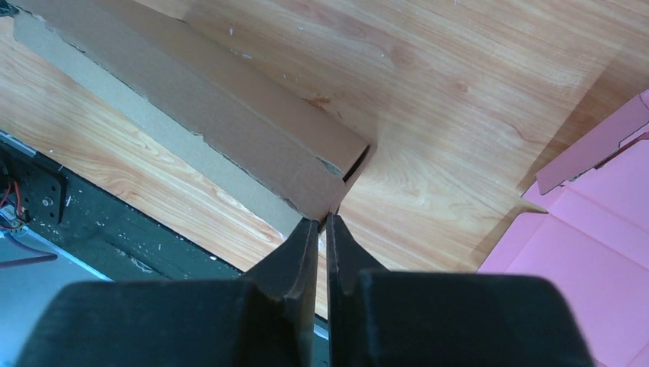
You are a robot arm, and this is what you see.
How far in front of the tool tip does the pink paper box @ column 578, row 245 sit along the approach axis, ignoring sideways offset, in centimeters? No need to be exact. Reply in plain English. Looking down the gripper's axis, the fingertips are behind the pink paper box @ column 578, row 245 by 4 cm.
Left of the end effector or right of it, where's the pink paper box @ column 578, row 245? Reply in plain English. Measured against the claw, the pink paper box @ column 578, row 245 lies right.
